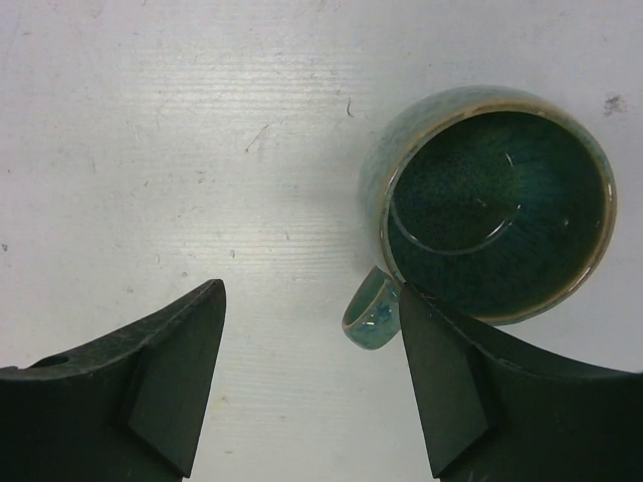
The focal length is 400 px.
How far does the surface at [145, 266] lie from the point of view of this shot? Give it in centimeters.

Approximately 27 cm.

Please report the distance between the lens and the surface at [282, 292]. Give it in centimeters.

Around 26 cm.

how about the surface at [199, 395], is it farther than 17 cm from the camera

No

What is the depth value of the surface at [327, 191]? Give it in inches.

That's 10 in.

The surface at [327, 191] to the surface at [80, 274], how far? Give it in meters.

Somewhere around 0.18 m.

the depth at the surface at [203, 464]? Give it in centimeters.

Roughly 32 cm.

